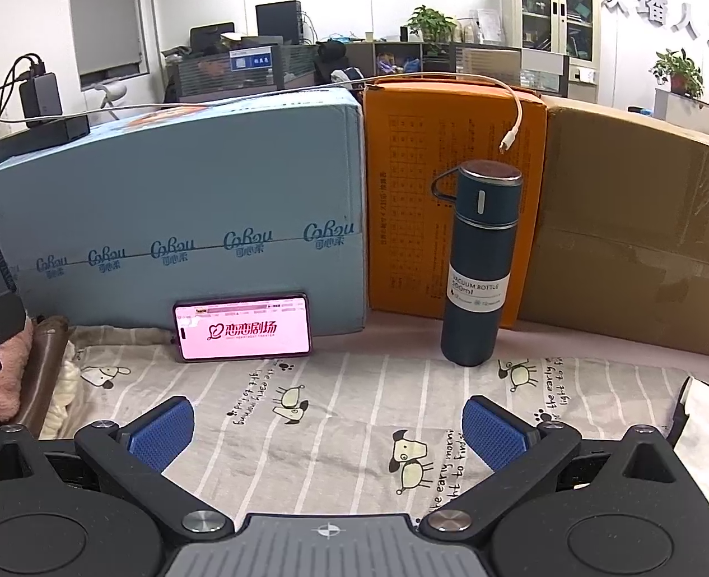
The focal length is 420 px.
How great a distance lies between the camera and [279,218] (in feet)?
1.394

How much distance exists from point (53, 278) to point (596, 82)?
381.6cm

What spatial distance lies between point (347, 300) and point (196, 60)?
2259mm

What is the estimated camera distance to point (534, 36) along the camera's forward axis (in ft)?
8.907

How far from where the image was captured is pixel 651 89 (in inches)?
116.02

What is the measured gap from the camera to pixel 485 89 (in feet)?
1.308

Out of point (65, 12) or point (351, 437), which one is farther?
point (65, 12)

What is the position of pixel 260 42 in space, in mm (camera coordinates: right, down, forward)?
(-580, -1600, 2335)

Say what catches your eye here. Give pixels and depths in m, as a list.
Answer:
- orange box (418, 206): 0.468 m
- vacuum bottle (476, 273): 0.398 m

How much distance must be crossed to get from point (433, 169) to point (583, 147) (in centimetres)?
17.2

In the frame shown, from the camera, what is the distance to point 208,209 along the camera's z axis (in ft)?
1.346

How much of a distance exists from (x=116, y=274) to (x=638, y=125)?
61.3cm

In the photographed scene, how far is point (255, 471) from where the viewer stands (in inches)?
13.29

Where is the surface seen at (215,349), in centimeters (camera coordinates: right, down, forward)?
(-16.2, 7.1, 47.1)

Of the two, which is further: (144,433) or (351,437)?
(351,437)

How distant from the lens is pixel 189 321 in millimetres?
463

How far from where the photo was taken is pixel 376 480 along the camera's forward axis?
323mm

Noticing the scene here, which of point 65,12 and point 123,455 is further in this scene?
point 65,12
